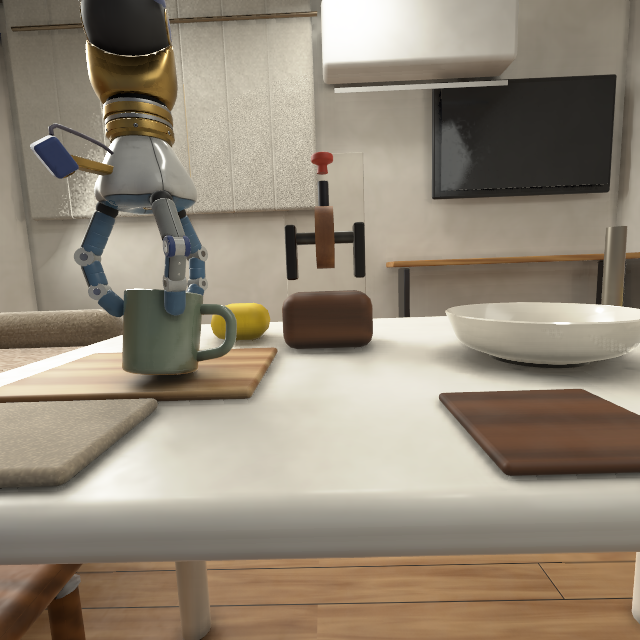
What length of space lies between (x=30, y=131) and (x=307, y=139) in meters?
1.976

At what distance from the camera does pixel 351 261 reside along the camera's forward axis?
2.824 meters

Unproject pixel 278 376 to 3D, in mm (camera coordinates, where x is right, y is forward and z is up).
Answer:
(-45, 407, -61)

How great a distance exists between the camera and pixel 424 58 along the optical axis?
2397 mm

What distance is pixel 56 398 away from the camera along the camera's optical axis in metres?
0.337

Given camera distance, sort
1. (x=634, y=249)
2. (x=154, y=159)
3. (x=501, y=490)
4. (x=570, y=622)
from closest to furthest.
(x=501, y=490), (x=154, y=159), (x=570, y=622), (x=634, y=249)

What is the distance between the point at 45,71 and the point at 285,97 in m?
1.686

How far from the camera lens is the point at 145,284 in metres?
2.876

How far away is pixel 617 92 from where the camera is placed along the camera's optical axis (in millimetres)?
2647

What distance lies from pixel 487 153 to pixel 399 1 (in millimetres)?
1100

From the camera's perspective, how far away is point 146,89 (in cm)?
32.9

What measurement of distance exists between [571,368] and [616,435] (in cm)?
19.5

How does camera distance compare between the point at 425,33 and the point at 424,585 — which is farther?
the point at 425,33

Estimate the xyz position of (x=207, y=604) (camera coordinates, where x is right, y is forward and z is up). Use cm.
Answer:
(-27.0, 89.9, -68.2)

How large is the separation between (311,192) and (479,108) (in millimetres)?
1267

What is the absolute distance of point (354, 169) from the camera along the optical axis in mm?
2738

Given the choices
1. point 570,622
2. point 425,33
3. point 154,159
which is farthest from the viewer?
point 425,33

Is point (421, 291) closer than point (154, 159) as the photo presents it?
No

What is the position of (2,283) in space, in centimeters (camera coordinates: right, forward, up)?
(-220.7, 260.7, 25.4)

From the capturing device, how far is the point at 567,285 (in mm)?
2827

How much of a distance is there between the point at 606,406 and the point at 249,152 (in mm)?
2797

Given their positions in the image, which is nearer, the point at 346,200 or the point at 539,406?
the point at 539,406

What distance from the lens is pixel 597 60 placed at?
2622 mm
